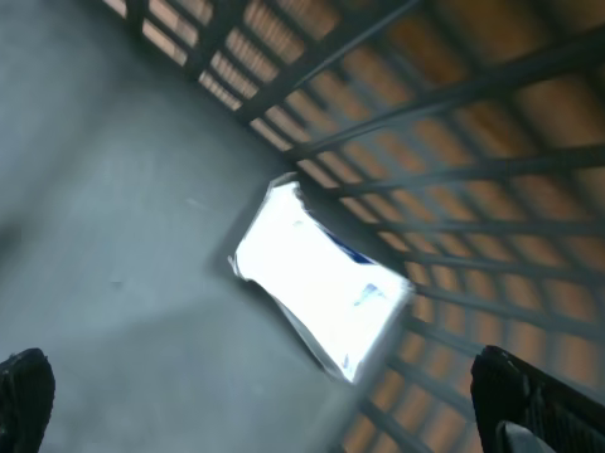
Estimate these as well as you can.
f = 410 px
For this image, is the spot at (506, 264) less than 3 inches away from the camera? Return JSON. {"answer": false}
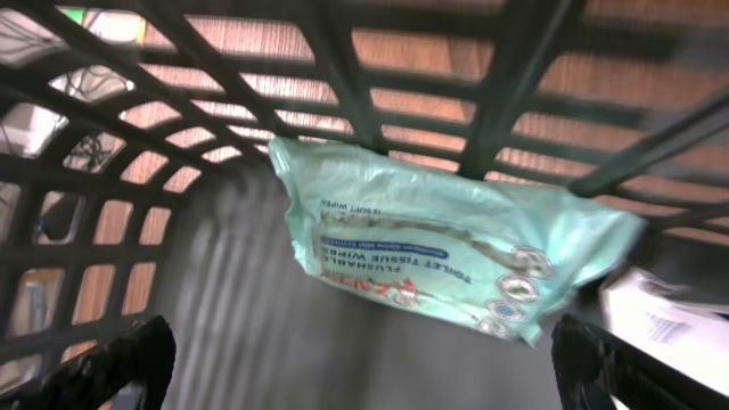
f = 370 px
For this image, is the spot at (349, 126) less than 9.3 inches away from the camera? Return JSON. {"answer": true}
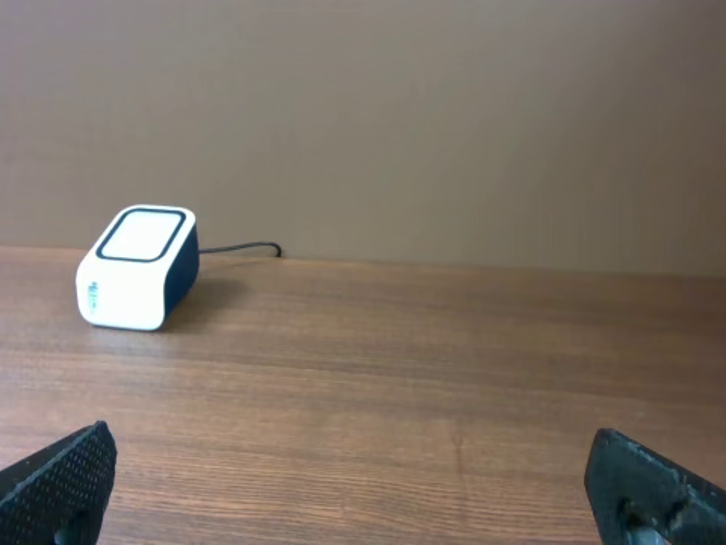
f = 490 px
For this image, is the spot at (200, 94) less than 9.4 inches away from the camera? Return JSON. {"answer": false}
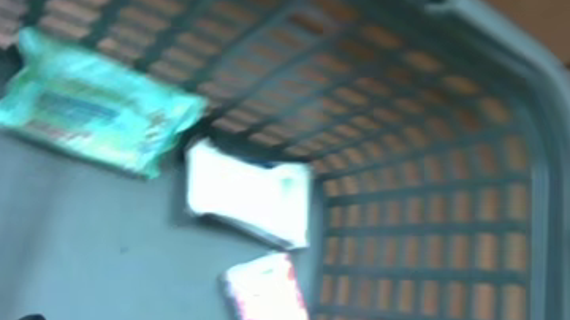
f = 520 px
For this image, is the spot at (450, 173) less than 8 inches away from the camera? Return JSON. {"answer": false}
